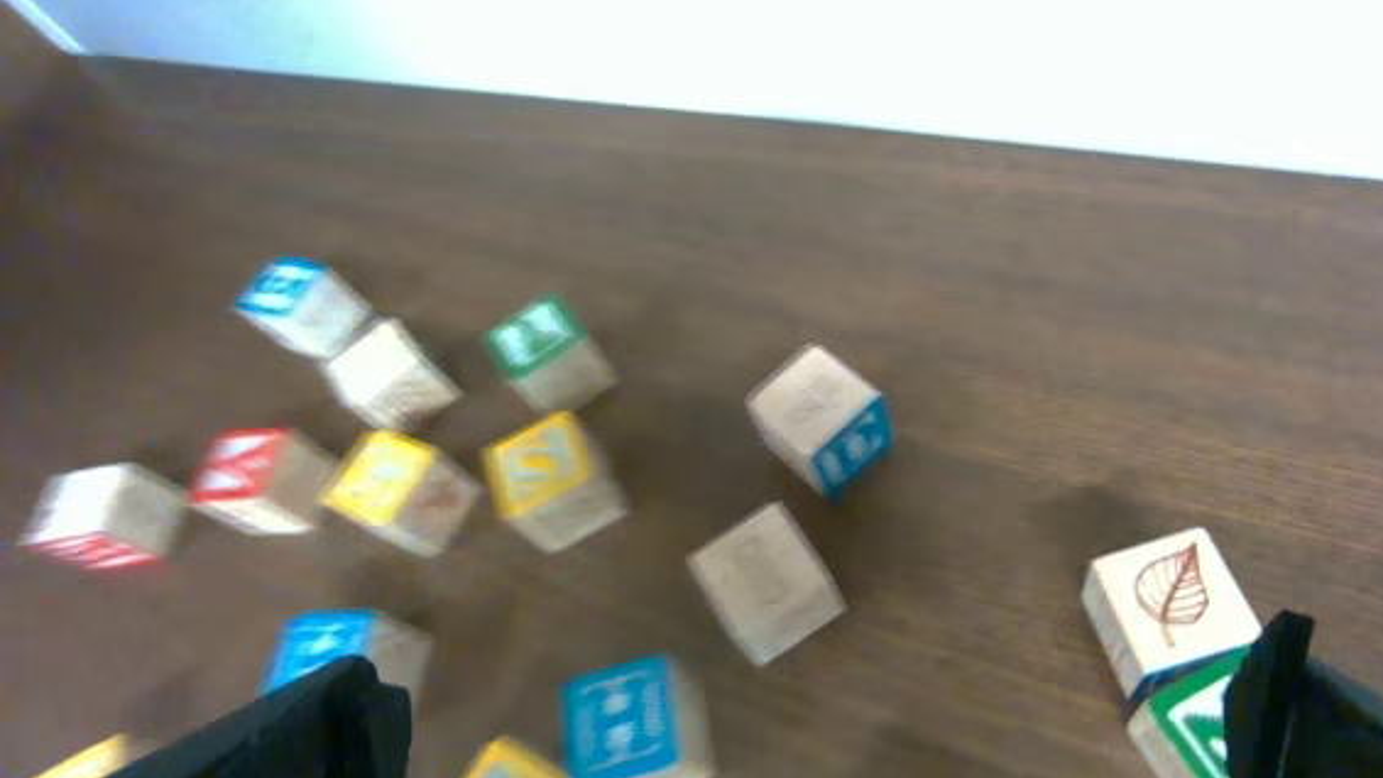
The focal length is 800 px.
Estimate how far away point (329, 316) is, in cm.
34.7
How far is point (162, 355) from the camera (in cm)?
37.6
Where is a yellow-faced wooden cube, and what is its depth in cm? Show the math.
Location: (551, 483)
Endpoints: (524, 432), (578, 539)
Size in the image = √((578 - 524)² + (539 - 432)²) = 120 px
Physical size ≈ 4.0 cm
Distance from the camera = focal length × physical size / size in the image = 800 × 4.0 / 120 = 26.7 cm
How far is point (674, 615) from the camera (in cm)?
24.8
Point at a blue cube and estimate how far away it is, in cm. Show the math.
Location: (640, 749)
Endpoints: (567, 748), (703, 714)
Size in the image = √((703 - 567)² + (748 - 714)²) = 140 px
Physical size ≈ 3.8 cm
Distance from the camera = focal length × physical size / size in the image = 800 × 3.8 / 140 = 21.7 cm
